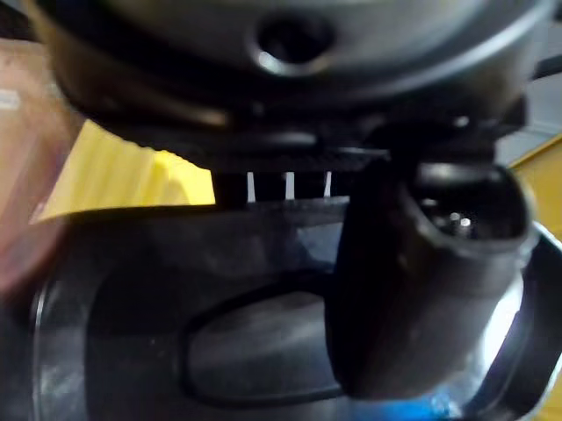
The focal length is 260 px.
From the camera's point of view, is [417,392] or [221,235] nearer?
[417,392]

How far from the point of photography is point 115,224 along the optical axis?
9.8cm

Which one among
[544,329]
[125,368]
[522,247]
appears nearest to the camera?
[522,247]

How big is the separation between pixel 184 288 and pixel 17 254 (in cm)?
5.7

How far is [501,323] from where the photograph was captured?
0.520 feet

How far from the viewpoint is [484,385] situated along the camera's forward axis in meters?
0.153

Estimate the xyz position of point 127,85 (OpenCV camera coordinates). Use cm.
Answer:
(-2.8, -2.4, 4.4)

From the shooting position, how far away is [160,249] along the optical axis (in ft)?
0.325

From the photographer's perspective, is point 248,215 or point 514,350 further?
point 514,350

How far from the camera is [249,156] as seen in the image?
0.202 ft

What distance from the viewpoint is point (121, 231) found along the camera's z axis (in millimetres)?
98

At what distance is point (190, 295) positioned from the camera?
0.330 ft

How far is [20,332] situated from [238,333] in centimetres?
7.0

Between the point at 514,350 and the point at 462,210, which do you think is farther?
the point at 514,350

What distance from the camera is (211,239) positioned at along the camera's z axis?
0.101m

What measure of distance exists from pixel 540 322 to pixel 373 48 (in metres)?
0.196

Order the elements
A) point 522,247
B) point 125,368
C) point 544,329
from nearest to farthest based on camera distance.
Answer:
point 522,247 < point 125,368 < point 544,329

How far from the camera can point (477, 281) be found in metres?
0.048

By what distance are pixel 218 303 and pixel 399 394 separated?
2.65 inches

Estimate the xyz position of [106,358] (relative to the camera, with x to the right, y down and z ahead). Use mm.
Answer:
(-66, 46, 93)

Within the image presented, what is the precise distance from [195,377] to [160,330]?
0.023 meters

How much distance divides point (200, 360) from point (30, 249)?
2.84 inches

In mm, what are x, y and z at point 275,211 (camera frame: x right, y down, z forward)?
(-7, -6, 103)
